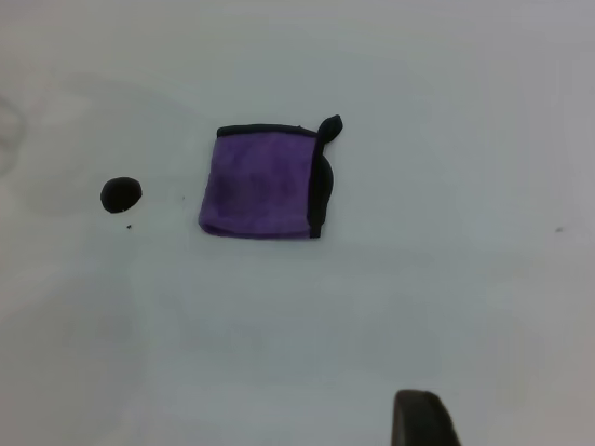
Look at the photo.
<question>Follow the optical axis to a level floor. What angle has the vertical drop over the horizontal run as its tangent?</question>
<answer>55 degrees.</answer>
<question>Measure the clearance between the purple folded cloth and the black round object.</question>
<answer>61mm.</answer>
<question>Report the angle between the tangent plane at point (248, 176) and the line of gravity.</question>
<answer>85 degrees.</answer>
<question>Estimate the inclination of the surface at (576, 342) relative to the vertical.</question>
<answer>90 degrees.</answer>
